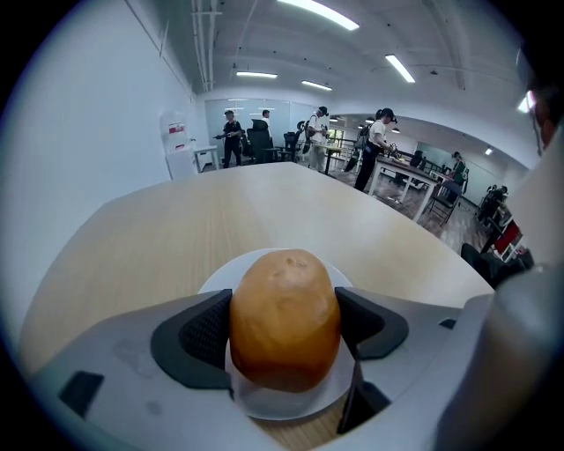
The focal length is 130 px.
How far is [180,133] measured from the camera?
3.413ft

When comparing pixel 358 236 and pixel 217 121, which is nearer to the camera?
pixel 358 236

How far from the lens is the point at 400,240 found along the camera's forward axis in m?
0.180

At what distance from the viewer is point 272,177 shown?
431 mm

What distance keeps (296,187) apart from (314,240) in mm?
212

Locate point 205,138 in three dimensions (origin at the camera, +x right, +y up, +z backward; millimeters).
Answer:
(-2522, 2851, -3537)

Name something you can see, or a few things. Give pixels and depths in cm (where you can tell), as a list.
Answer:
- food (285,318)
- round plate (217,280): 11.7 cm

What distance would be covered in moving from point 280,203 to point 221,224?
124 mm

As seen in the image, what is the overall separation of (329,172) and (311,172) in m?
3.134

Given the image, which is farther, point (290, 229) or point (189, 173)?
point (189, 173)

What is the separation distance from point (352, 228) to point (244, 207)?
0.681 ft

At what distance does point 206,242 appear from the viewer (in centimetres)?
17.8

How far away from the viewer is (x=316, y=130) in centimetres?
252.3

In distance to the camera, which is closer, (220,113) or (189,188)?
(189,188)

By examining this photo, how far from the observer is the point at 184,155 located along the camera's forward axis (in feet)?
3.797

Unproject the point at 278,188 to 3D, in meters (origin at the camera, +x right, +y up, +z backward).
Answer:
(-0.013, 0.102, -0.351)

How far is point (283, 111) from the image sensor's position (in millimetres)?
3529

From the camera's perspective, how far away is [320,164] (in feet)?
10.033
